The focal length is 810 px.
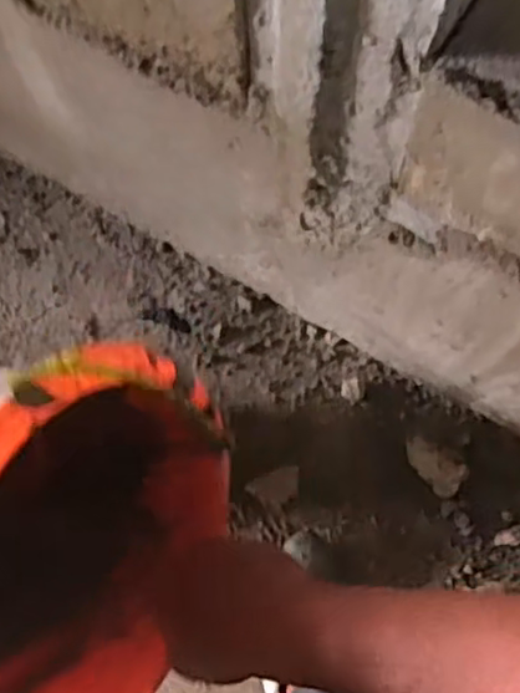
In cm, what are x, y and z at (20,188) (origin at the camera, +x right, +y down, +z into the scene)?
(-40.2, -25.2, 144.4)

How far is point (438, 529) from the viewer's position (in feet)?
4.128

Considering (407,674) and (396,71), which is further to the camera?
(396,71)

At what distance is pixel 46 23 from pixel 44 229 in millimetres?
494

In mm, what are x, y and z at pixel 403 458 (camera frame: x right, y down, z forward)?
(235, 186, 1303)

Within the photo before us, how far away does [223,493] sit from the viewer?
22.99 inches

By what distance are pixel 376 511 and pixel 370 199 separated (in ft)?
1.822

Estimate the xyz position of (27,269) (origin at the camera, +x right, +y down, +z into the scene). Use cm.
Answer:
(-38.8, -11.9, 141.0)

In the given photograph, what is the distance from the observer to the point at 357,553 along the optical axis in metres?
1.241

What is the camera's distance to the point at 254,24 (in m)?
0.773

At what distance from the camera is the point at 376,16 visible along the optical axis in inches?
26.77

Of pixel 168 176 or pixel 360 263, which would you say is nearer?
pixel 360 263

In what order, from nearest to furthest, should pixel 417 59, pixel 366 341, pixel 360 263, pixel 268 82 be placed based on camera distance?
pixel 417 59 → pixel 268 82 → pixel 360 263 → pixel 366 341

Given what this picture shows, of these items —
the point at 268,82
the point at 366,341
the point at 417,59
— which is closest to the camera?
the point at 417,59

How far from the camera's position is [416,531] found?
1249 mm

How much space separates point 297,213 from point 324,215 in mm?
41

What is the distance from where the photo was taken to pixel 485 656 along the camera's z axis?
34.4 cm

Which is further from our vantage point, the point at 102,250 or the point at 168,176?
the point at 102,250

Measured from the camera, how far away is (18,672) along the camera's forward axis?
55.3 centimetres

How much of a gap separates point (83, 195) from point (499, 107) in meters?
0.890

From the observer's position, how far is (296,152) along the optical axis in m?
0.888

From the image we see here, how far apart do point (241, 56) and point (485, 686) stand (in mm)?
644

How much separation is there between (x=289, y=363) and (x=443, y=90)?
71.8 cm
